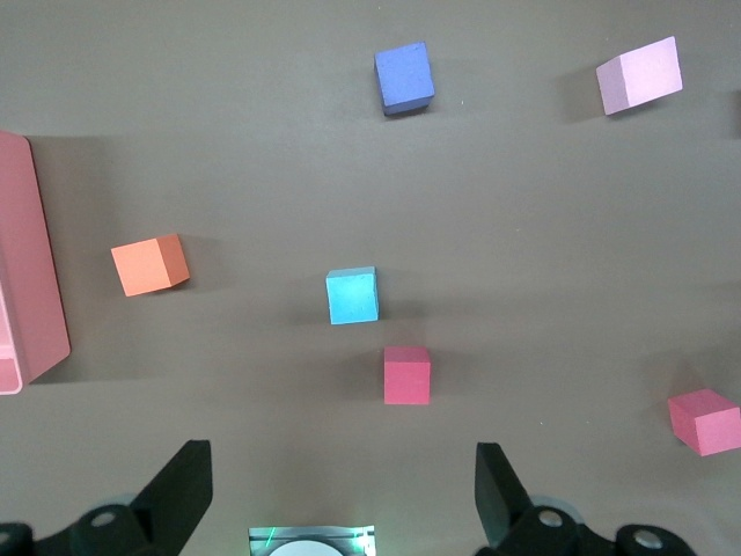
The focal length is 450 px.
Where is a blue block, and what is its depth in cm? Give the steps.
Position in the image: (402, 68)
Opposite edges: (379, 83), (430, 73)
Size in the image = √((430 − 379)² + (83 − 73)²) = 52 px
Physical size ≈ 5.8 cm
Depth = focal length × physical size / size in the image = 450 × 5.8 / 52 = 50.2 cm
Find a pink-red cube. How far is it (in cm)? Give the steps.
Position in the image: (408, 365)
Opposite edges: (407, 346), (407, 403)
Size in the image = 403 − 346 = 57 px
Physical size ≈ 7.5 cm
Depth = focal length × physical size / size in the image = 450 × 7.5 / 57 = 59.2 cm
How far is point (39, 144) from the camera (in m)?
0.578
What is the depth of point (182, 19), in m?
0.548
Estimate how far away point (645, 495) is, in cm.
67.8
